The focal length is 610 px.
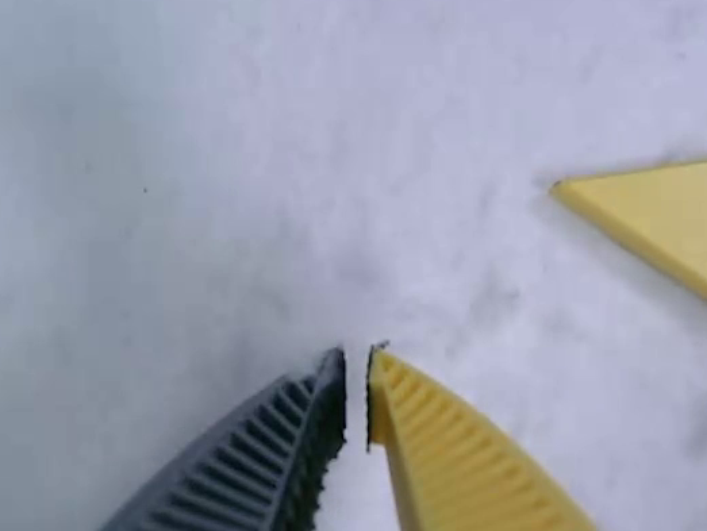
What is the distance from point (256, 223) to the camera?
0.14 meters

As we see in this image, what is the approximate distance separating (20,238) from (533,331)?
0.399 feet

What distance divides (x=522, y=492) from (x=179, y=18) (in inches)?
5.19

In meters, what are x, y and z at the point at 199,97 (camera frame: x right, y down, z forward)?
(-0.037, -0.041, 0.150)

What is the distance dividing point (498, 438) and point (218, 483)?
0.155 ft

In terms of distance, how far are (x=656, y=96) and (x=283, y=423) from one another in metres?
0.11

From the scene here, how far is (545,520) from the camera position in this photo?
8.8cm

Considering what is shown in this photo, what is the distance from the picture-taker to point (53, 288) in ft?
0.48

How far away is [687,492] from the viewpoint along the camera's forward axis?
0.13 m

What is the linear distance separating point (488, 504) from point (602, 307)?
6.4 cm

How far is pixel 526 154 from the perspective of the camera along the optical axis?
143mm

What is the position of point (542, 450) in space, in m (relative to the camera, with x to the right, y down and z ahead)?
(0.041, 0.041, 0.135)

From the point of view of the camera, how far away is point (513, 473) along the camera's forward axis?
0.10 m

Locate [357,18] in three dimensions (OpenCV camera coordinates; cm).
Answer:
(0.1, -6.1, 15.0)

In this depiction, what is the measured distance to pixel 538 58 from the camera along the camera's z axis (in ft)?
0.48

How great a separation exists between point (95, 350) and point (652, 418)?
0.413 ft

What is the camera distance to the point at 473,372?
0.14 metres

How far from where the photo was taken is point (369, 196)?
0.473ft
